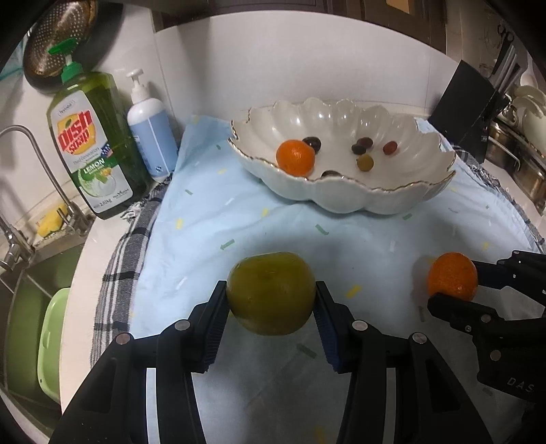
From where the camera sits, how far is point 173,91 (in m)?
0.255

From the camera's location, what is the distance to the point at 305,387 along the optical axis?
4.19 inches

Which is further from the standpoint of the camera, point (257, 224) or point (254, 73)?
point (254, 73)

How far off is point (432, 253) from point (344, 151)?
0.643ft

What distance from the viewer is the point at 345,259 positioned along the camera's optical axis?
0.557 feet

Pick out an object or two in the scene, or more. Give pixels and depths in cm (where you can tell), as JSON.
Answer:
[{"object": "green dish soap bottle", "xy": [90, 150]}, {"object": "round yellow-green fruit", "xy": [271, 293], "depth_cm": 9.0}]

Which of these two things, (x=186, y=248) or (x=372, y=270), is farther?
(x=186, y=248)

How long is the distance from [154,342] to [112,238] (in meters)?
0.227

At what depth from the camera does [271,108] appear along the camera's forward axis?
0.296 meters

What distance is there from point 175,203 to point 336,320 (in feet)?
0.753

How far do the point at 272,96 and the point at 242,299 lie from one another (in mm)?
344

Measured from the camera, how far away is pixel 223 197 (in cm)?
24.4

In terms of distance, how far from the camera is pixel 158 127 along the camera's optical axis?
237 millimetres

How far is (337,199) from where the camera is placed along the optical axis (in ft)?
0.517

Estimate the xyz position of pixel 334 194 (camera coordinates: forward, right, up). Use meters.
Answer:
(0.150, 0.048, 0.028)

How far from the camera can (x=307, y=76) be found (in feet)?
0.957

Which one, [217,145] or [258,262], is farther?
[217,145]

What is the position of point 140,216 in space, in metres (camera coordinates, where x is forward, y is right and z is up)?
(0.223, -0.161, 0.019)
